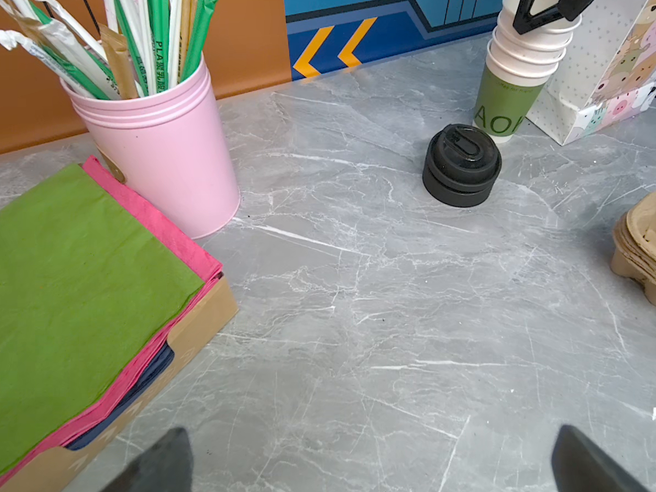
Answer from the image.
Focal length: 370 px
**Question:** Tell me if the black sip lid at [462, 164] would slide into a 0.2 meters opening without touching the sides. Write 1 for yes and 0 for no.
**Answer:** 1

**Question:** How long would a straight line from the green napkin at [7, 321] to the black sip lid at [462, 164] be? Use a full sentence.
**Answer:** The Euclidean distance from the green napkin at [7, 321] to the black sip lid at [462, 164] measures 0.431 meters.

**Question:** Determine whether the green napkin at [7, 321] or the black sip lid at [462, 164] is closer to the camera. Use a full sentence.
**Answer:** In the depth comparison of the green napkin at [7, 321] and the black sip lid at [462, 164], the closer one is the green napkin.

